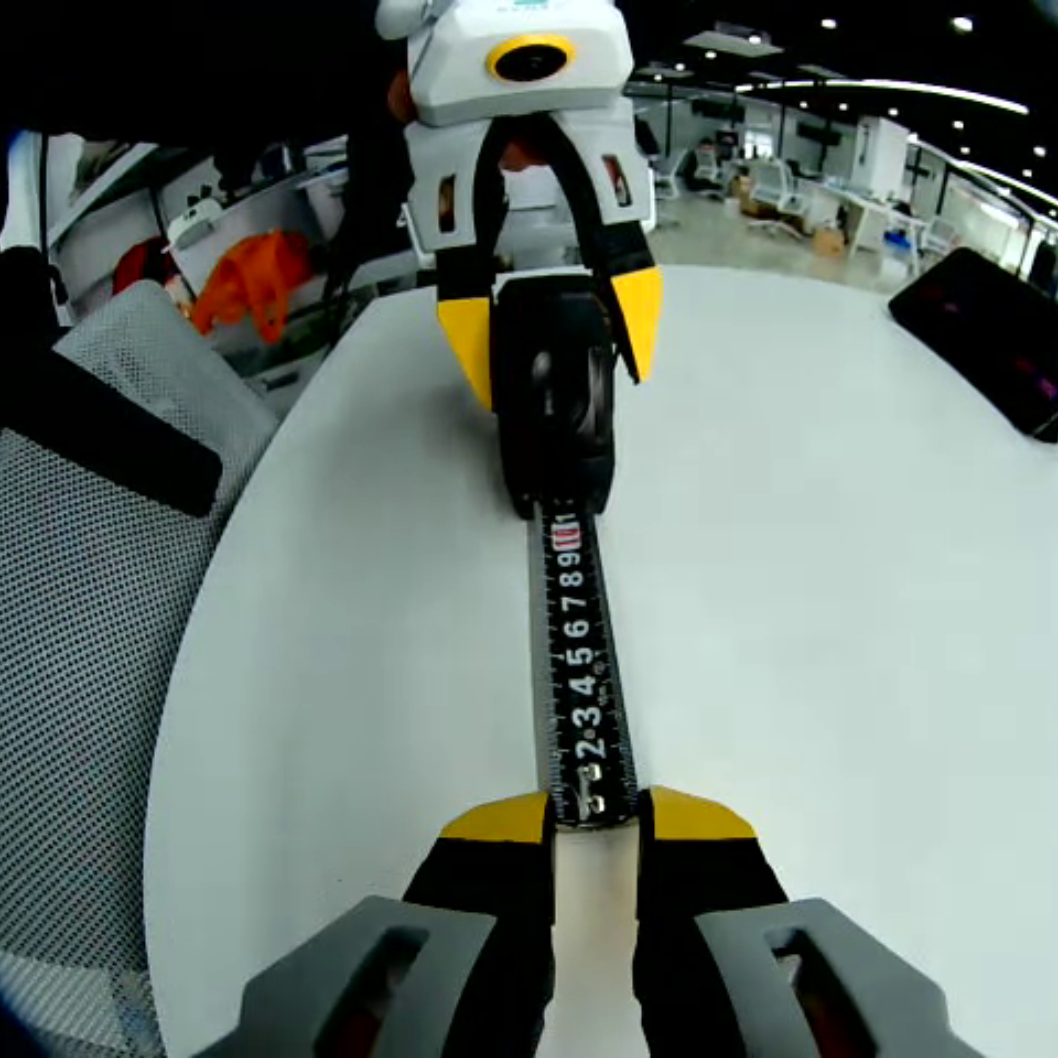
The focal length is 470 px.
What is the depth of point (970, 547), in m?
0.185
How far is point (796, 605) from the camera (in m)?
0.169
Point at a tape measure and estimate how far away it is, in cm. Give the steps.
Pixel: (576, 660)
Opposite edges: (540, 672), (616, 660)
Size in the image = √((616 − 540)² + (672 − 660)²) = 77 px
Real size ≈ 2.4 cm
Depth = focal length × real size ÷ size in the image = 470 × 2.4 ÷ 77 = 14.6 cm
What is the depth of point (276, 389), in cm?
111.5
